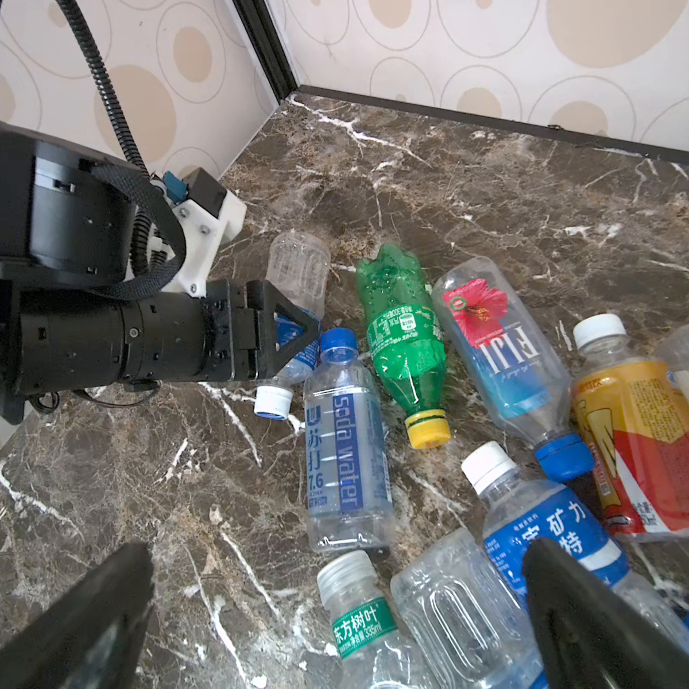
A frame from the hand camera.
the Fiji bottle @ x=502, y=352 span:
6.3 inches.
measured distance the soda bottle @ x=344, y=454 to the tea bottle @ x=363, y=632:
3.9 inches.
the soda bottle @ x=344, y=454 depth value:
10.7 inches.
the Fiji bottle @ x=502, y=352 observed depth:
10.6 inches.
